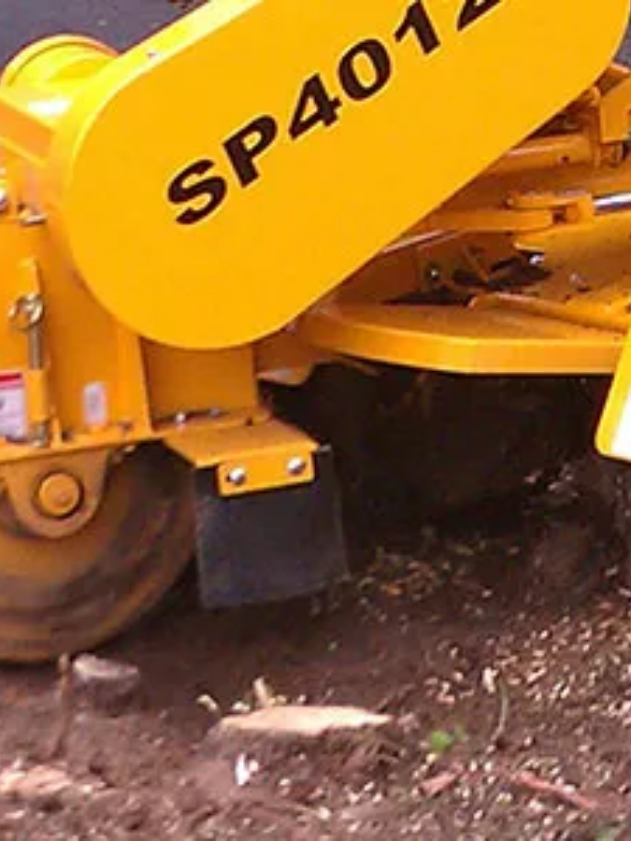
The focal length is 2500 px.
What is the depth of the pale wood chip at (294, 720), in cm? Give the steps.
Opposite edges: (219, 720), (392, 720)
True size: about 26.1 cm
Apparent size = 392 - 219 = 173 px
Depth = focal length * true size / apparent size = 2500 * 26.1 / 173 = 377.2 cm
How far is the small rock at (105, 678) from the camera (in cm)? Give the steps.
Opposite edges: (71, 679), (141, 679)
True size: about 11.0 cm
Apparent size = 141 - 71 = 70 px
Depth = focal length * true size / apparent size = 2500 * 11.0 / 70 = 392.9 cm
